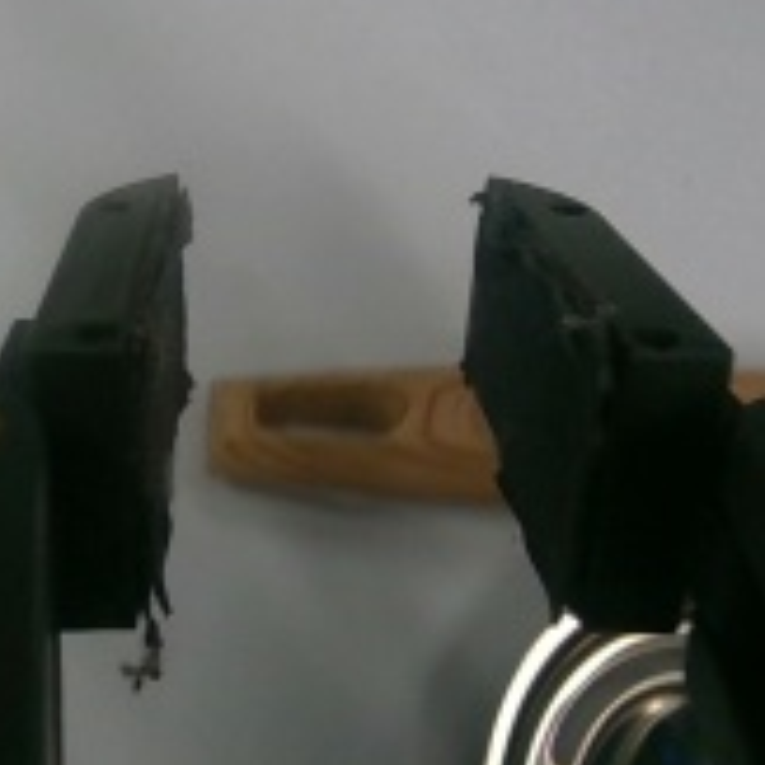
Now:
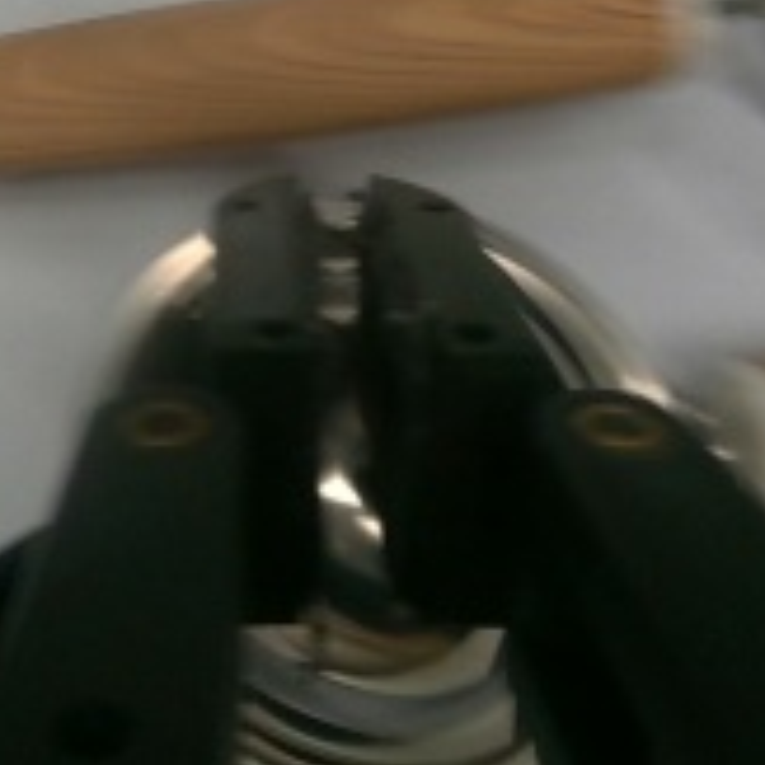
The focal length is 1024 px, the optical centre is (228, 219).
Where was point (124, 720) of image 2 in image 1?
on the gripper
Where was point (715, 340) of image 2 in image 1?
out of view
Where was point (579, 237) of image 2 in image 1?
out of view
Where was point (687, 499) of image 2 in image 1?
on the gripper
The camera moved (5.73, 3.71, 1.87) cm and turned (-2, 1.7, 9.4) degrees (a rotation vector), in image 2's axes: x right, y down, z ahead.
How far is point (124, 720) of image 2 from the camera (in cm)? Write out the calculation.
In image 1: it moves with the camera, so can't triangulate
Depth by eye ~ 4.9 cm
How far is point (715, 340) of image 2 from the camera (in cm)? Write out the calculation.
In image 1: out of view, so can't triangulate
Depth by eye ~ 14.5 cm
